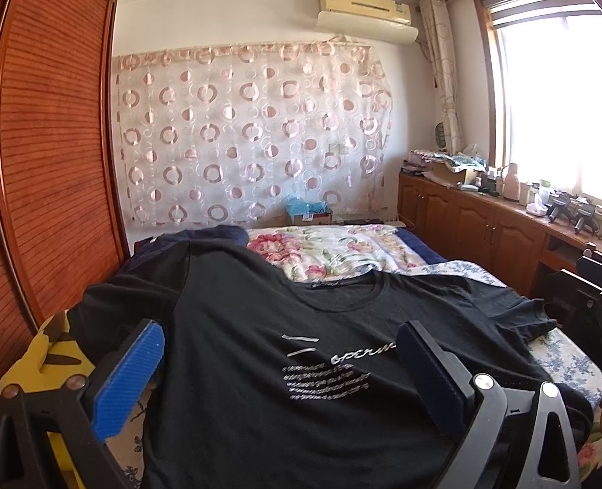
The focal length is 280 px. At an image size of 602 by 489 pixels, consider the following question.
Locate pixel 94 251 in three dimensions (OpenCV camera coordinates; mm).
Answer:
(-830, 31, 892)

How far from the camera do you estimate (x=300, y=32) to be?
5.720ft

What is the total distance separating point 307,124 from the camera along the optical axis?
2.022 meters

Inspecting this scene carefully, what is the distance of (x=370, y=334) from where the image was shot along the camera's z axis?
37.0cm

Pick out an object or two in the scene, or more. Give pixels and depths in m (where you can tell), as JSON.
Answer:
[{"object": "black T-shirt", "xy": [265, 340], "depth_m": 0.328}, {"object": "wooden wardrobe", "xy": [13, 196]}, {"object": "floral quilt", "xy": [337, 255], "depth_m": 1.275}]

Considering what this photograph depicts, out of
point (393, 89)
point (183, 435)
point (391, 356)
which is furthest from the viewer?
point (393, 89)

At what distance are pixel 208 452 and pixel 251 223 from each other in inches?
81.91

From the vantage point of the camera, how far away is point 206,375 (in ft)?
0.796

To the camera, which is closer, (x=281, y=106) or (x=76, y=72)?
(x=76, y=72)

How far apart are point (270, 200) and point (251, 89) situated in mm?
894

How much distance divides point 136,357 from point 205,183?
212.5cm

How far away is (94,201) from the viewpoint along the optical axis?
91.0 cm

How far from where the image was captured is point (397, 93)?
2061 millimetres

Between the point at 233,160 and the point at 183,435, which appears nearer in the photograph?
the point at 183,435

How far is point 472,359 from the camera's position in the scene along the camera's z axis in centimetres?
29.3

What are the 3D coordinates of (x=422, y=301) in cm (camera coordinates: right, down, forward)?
(21.2, 9.8, 44.4)

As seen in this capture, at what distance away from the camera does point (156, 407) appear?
0.201m

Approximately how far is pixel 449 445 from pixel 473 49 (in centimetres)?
248.0
